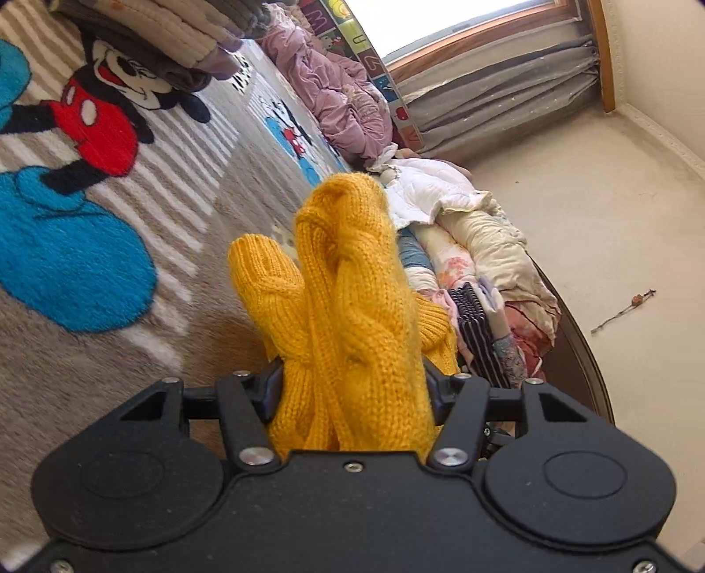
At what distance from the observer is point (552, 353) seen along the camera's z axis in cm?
112.2

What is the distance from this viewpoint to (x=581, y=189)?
1.470 metres

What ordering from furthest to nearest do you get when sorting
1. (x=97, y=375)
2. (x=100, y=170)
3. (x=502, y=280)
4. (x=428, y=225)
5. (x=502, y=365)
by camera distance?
(x=428, y=225) > (x=502, y=280) > (x=502, y=365) > (x=100, y=170) > (x=97, y=375)

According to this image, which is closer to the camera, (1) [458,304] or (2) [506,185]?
(1) [458,304]

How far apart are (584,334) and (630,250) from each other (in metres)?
0.522

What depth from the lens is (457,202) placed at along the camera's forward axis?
99.1 centimetres

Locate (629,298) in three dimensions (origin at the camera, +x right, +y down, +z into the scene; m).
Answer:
(1.244, 0.067, 1.094)

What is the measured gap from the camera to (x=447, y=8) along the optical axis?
1.299m

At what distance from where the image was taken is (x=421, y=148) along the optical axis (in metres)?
1.782

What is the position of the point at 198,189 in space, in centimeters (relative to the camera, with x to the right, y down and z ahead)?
(-12.9, -7.8, 24.3)

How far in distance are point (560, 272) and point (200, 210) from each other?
1570mm

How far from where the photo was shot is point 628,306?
1.084 m

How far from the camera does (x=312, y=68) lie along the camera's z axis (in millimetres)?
1123

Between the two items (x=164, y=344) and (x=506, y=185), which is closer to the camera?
(x=164, y=344)

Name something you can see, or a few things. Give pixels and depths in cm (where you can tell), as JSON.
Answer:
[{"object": "curtain", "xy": [498, 88], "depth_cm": 153.0}, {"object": "mustard-yellow cable-knit sweater", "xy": [347, 308]}, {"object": "purple quilt", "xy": [344, 102], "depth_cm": 124.0}, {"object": "Mickey Mouse carpet", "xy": [105, 211], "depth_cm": 14.0}]

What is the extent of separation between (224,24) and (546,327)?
1.053 m

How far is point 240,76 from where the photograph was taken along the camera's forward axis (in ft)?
1.708

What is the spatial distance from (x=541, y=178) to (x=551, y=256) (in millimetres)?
557
